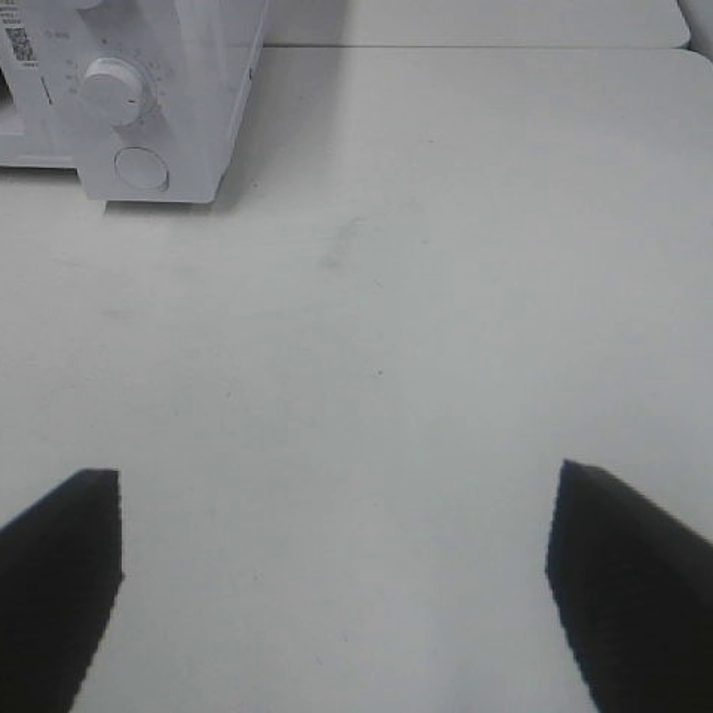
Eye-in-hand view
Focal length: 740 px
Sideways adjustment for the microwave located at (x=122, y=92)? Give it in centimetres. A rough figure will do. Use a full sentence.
Centering the tool tip on the microwave located at (x=122, y=92) calls for a sideways translation of 12 cm left.
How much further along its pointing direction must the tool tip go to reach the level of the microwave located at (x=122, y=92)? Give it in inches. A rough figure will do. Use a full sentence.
The microwave located at (x=122, y=92) lies ahead of the gripper tips, along the gripper axis, by 14 in.
